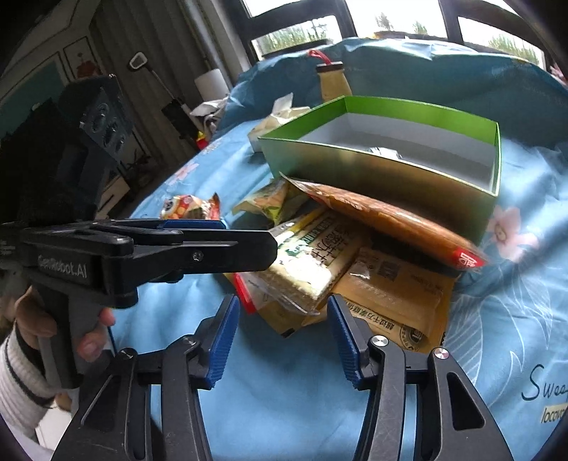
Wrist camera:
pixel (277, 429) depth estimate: 4 inches.
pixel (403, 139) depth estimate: 11 inches.
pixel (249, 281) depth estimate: 6 inches.
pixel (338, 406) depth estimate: 4 inches.
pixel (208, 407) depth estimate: 5 inches.
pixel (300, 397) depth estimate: 5 inches.
